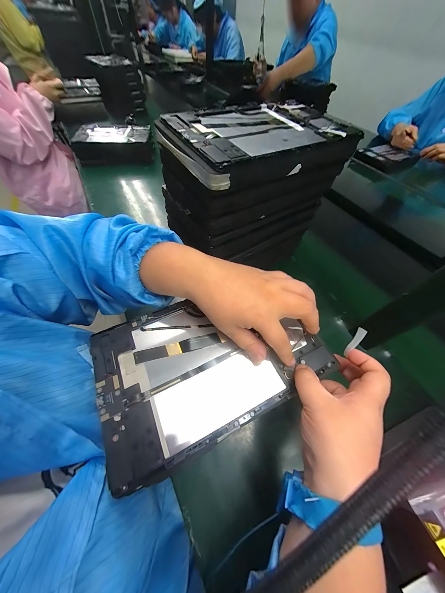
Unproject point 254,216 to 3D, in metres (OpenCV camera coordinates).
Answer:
(0.045, -0.112, 0.269)

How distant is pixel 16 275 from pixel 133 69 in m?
1.065

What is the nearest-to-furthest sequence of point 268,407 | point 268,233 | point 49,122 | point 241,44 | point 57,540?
point 57,540
point 268,407
point 268,233
point 49,122
point 241,44

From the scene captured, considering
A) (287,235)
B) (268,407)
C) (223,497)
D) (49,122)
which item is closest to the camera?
(268,407)

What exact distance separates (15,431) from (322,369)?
262mm

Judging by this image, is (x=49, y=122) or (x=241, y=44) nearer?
(x=49, y=122)

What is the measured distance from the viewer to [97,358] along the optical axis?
20.4cm

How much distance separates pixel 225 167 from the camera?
18.9cm

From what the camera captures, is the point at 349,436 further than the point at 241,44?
No

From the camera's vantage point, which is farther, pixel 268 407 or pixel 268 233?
pixel 268 233

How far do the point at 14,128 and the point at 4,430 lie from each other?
1040 mm

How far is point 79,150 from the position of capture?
1.970 ft

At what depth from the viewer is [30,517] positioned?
12.8 centimetres

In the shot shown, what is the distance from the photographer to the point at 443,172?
2.770 ft

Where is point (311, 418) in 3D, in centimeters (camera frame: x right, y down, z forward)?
(7.3, 9.9, 15.8)

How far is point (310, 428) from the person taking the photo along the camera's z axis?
0.510 feet

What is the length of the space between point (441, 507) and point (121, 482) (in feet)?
0.784

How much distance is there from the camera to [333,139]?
24.9cm

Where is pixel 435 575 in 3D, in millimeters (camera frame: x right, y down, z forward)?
(161, 211, 146)

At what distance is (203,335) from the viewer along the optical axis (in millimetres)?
225

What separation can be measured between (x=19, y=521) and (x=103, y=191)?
0.679 metres

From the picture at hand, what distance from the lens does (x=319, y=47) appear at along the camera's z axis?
921 mm

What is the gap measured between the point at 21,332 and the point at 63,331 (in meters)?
0.038
